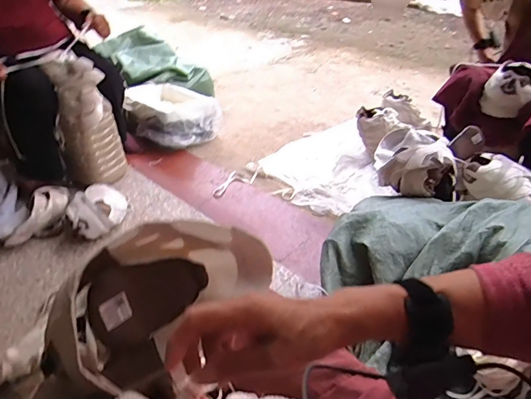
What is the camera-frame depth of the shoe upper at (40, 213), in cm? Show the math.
Edges: (53, 186), (14, 246)
Real size parallel to the image plane ≈ 22.6 cm
Size in pixels = √((53 − 14)² + (246 − 186)²) = 72 px
Focal length ≈ 400 px
Distance from the camera = focal length × real size ÷ size in pixels = 400 × 22.6 ÷ 72 = 125.6 cm
